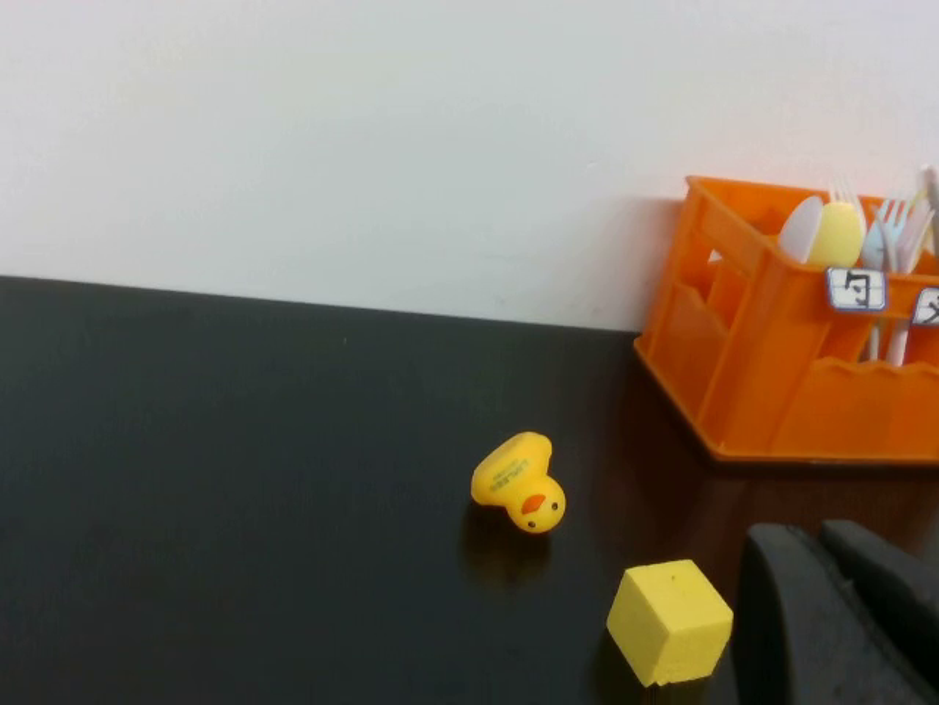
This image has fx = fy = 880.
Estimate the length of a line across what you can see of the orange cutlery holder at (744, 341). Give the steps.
Real size ≈ 18.9 cm
Edges: (786, 458), (790, 188)
Size in pixels = √((790 − 786)² + (458 − 188)²) = 270 px
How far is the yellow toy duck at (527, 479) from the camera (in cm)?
45.0
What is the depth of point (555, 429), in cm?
54.8
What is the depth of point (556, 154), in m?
0.60
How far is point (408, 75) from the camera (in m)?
0.55
